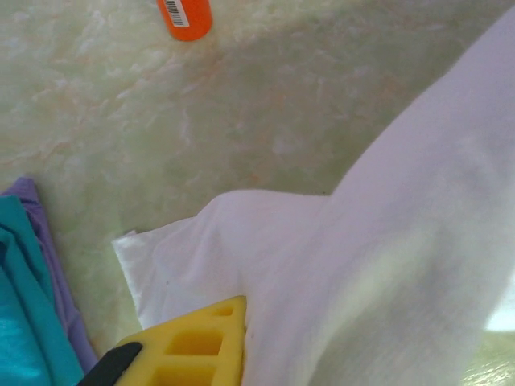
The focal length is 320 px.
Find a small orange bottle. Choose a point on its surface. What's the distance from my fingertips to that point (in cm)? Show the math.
Where the fingertips would meet: pixel (261, 291), depth ≈ 9.5 cm
Small orange bottle: pixel (188, 19), depth ≈ 31.7 cm
Forward = object depth - fingertip depth = 31.7 - 9.5 = 22.2 cm
Right of the fingertips ≈ -7.1 cm
Down from the fingertips ≈ -20.5 cm
Distance = √(forward² + right² + down²) = √(22.2² + (-7.1)² + (-20.5)²) = 31.0 cm
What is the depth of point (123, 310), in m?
0.276
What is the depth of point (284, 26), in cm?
34.7
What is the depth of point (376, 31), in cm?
34.1
